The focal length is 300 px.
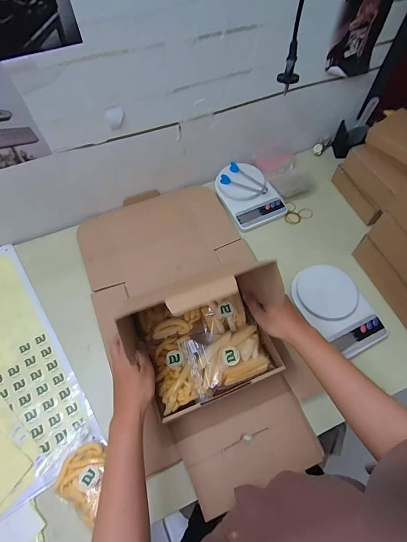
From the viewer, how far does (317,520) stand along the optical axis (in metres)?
0.252

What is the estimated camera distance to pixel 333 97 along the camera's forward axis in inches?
29.51

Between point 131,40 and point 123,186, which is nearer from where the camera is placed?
point 131,40

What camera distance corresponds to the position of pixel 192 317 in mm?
525

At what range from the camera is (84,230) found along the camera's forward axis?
675 millimetres

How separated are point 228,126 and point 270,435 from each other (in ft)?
2.249

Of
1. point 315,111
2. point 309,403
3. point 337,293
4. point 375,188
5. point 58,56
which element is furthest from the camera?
point 315,111

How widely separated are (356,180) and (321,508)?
64.9 cm

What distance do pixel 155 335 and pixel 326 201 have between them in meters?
0.537

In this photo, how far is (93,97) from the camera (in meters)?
0.503

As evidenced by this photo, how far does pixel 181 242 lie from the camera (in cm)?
68.7

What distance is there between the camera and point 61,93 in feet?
1.572

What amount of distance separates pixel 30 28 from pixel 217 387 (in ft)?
1.873

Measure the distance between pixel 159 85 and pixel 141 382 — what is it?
503 mm

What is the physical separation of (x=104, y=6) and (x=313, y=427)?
0.713m

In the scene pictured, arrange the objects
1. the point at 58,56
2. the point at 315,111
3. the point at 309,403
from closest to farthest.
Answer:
the point at 58,56
the point at 309,403
the point at 315,111

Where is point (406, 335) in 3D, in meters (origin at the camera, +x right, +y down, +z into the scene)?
(0.391, 0.124, 0.572)

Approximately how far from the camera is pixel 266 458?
1.544ft

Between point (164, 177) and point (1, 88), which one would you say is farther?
point (164, 177)

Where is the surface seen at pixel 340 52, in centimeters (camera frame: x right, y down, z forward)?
(28.7, -45.9, 62.3)

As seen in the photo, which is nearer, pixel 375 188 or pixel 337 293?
pixel 337 293

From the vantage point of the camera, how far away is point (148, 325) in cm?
51.0

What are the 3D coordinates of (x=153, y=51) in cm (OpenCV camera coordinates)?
(-8.1, -35.8, 48.5)
